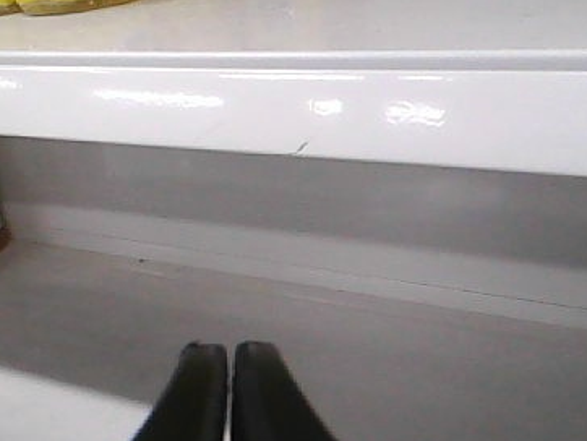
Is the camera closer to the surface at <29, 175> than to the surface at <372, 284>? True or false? False.
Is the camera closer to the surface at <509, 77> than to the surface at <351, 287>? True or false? True.
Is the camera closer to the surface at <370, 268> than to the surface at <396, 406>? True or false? False.
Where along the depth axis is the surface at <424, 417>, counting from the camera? 56.5 centimeters.
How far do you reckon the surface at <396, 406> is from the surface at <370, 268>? 14.2 centimeters.
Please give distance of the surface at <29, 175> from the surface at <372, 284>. 38.7 centimeters.
